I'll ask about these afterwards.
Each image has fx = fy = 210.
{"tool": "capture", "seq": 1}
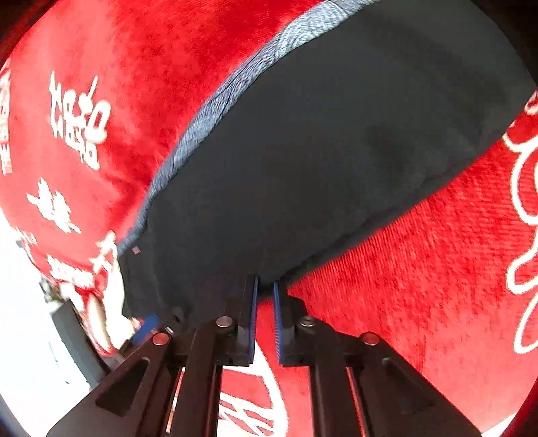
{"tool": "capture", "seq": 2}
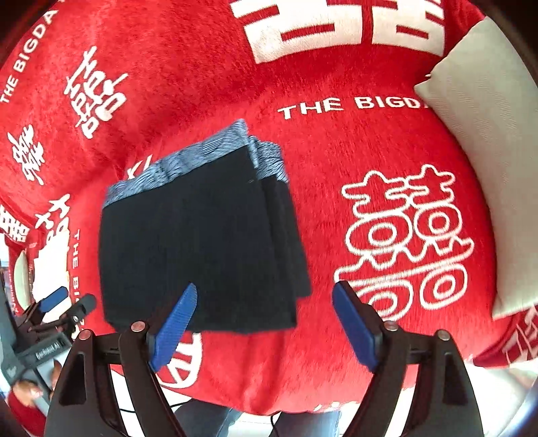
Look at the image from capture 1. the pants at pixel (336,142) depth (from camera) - 0.102 m
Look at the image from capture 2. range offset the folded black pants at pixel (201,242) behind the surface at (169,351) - 0.109 m
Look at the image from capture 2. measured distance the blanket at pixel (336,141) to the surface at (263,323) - 0.219 m
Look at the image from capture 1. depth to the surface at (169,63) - 0.155 m
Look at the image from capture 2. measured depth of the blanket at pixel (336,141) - 0.231 m
